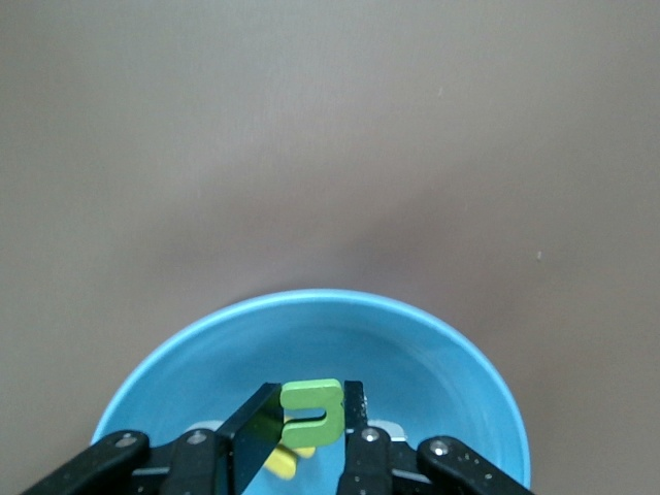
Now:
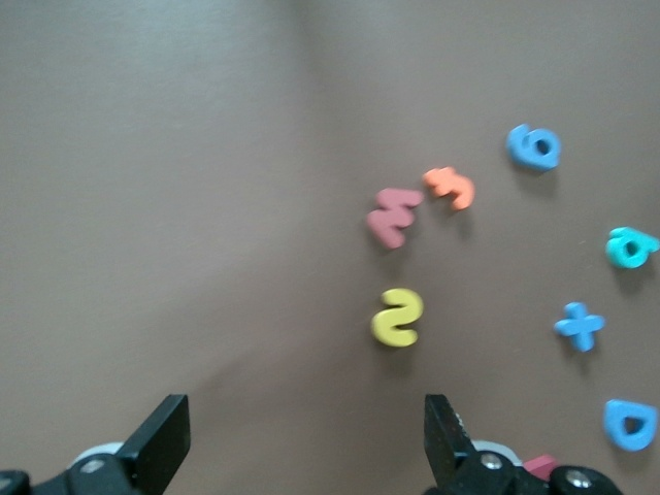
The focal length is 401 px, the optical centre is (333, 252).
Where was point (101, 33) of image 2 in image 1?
out of view
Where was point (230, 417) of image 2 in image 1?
out of view
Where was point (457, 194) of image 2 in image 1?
out of view
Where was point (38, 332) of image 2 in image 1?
out of view
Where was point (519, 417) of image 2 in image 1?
out of view
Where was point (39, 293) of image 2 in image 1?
out of view
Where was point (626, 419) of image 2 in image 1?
out of view
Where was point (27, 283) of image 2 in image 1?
out of view
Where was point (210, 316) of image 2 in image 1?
out of view
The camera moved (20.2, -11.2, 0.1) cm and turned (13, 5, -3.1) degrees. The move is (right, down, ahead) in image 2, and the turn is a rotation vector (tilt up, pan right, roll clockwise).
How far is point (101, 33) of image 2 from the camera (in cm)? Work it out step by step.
In image 1: out of view, so can't triangulate
Depth ≈ 21.3 cm
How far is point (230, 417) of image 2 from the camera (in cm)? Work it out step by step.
In image 1: out of view, so can't triangulate
Depth ≈ 21.4 cm
